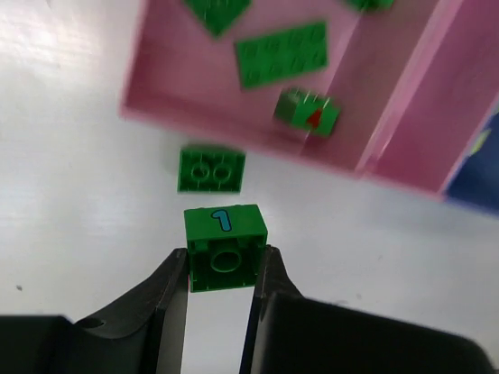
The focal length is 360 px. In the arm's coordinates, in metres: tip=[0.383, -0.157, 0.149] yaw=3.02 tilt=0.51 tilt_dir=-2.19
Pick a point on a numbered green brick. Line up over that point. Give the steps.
Numbered green brick: pixel (225, 248)
Spot straight below the gripper: (202, 259)
Gap right in the image: about 0.008 m
Gap up in the image: about 0.009 m
Image right, in the arm's axes = (cos(yaw), sin(yaw)) = (cos(3.02), sin(3.02)) = (-0.993, 0.121)
Image up, in the arm's axes = (-sin(yaw), cos(yaw)) = (-0.121, -0.993)
Move = gap right * image right + gap up * image up = 0.008 * (-0.993, 0.121) + 0.009 * (-0.121, -0.993) = (-0.009, -0.008) m
Goal = tip + move = (0.383, -0.157) + (-0.009, -0.008) = (0.374, -0.165) m
Distance to move = sqrt((-0.009)^2 + (-0.008)^2) = 0.012 m
Lined up before the move (within 0.02 m)? 0.012 < 0.02, so yes
